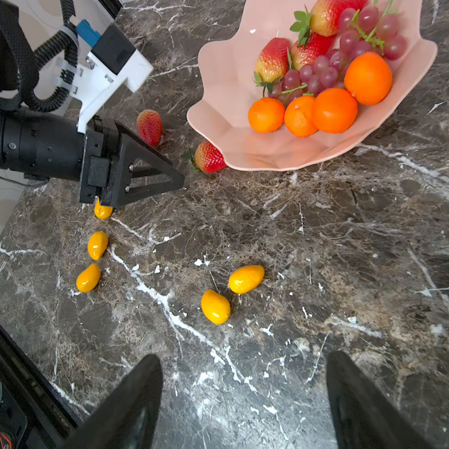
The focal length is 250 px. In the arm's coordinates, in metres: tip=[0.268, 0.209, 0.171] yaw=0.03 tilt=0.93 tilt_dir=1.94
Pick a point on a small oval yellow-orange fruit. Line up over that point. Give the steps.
Small oval yellow-orange fruit: pixel (213, 303)
Going straight down, the gripper lands at: (315, 345)
Error right in the image ≈ -0.096 m
Error up in the image ≈ 0.037 m
Image right, in the arm's axes = (cos(yaw), sin(yaw)) = (cos(0.03), sin(0.03)) = (1.000, 0.030)
Image up, in the arm's axes = (-sin(yaw), cos(yaw)) = (-0.030, 1.000)
Move = error right × image right + error up × image up = -0.096 × (1.000, 0.030) + 0.037 × (-0.030, 1.000) = (-0.097, 0.034) m
Goal = tip + move = (0.268, 0.209) + (-0.097, 0.034) = (0.171, 0.243) m
Distance to move = √((-0.097)² + 0.034²) = 0.103 m
Lined up before moving (within 0.02 m)? 0.103 ≥ 0.02, so no
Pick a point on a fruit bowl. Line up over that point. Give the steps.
Fruit bowl: pixel (278, 152)
Going straight down, the gripper lands at: (315, 345)
Error right in the image ≈ -0.014 m
Error up in the image ≈ 0.187 m
Image right, in the arm's axes = (cos(yaw), sin(yaw)) = (cos(0.03), sin(0.03)) = (1.000, 0.030)
Image up, in the arm's axes = (-sin(yaw), cos(yaw)) = (-0.030, 1.000)
Move = error right × image right + error up × image up = -0.014 × (1.000, 0.030) + 0.187 × (-0.030, 1.000) = (-0.020, 0.187) m
Goal = tip + move = (0.268, 0.209) + (-0.020, 0.187) = (0.248, 0.396) m
Distance to move = √((-0.020)² + 0.187²) = 0.188 m
Lined up before moving (within 0.02 m)? 0.188 ≥ 0.02, so no
